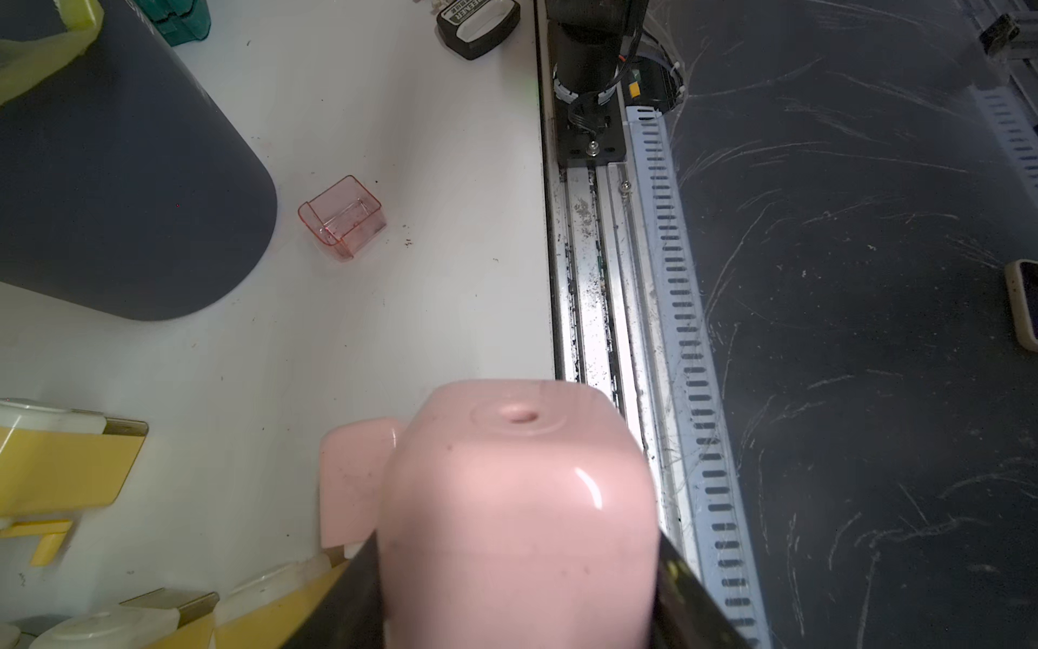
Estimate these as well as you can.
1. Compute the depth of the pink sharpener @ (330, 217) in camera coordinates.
The camera is separated from the pink sharpener @ (330, 217) by 36.3 cm.
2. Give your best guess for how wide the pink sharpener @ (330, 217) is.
The span of the pink sharpener @ (330, 217) from edge to edge is 6.7 cm.
